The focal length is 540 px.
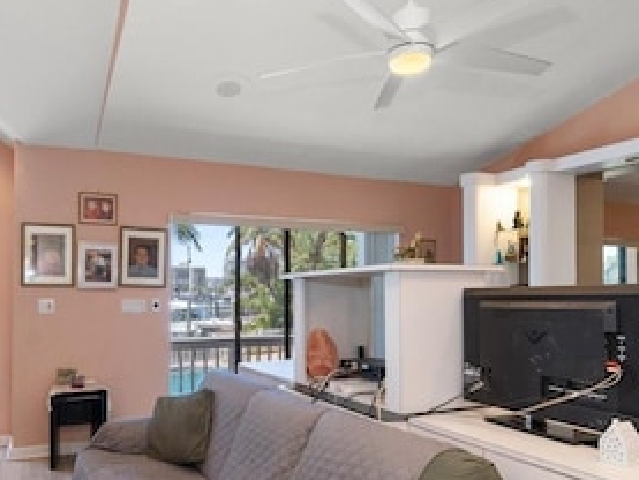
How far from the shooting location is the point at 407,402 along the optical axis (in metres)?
2.09

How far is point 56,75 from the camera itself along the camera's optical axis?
130 inches

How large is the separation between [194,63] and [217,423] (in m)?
2.27

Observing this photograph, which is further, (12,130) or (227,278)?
(227,278)

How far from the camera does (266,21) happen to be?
328 centimetres

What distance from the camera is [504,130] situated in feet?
16.9

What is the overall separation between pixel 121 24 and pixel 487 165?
12.6 ft

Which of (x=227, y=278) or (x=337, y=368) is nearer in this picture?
(x=337, y=368)

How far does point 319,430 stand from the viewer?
1970mm

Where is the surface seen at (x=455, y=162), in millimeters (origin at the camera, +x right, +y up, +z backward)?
(1226, 705, -5597)

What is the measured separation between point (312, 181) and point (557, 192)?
81.3 inches

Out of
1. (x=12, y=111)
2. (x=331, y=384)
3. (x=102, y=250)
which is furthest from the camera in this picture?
(x=102, y=250)

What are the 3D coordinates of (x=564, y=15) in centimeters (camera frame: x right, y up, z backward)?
(145, 137, -382)

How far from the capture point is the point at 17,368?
3.85 m

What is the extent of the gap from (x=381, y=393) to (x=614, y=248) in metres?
3.30

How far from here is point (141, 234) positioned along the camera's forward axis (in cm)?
443

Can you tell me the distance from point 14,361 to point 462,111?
4114 mm

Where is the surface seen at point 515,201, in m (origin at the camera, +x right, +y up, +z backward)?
(1.73, 0.31, -5.44)

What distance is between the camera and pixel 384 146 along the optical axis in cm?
503

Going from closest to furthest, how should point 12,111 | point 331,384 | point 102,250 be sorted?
point 331,384, point 12,111, point 102,250

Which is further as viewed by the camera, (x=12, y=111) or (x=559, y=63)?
(x=559, y=63)

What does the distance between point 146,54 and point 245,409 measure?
227 cm

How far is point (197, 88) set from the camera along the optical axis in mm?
3762
